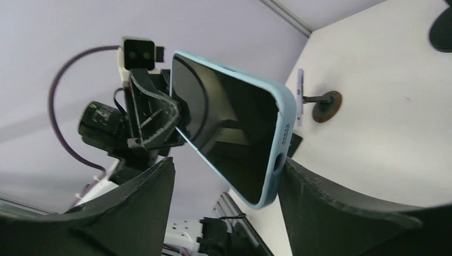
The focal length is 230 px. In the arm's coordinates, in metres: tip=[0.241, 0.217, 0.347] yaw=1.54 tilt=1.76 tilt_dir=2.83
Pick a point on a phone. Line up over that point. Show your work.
Phone: pixel (239, 113)
Going straight down, the gripper lands at: (227, 159)
Gap right in the image ≈ 0.031 m
Gap up in the image ≈ 0.002 m
Image right, in the arm's axes = (cos(yaw), sin(yaw)) = (cos(1.54), sin(1.54)) = (0.031, 1.000)
Image up, in the arm's axes = (-sin(yaw), cos(yaw)) = (-1.000, 0.031)
Move = gap right * image right + gap up * image up = 0.031 * (0.031, 1.000) + 0.002 * (-1.000, 0.031) = (-0.001, 0.031) m
Target = tip + move = (0.241, 0.217) + (-0.001, 0.031) = (0.240, 0.248) m
Distance to move = sqrt((-0.001)^2 + 0.031^2) = 0.031 m
Lined up to begin with (within 0.02 m)? 0.031 >= 0.02, so no
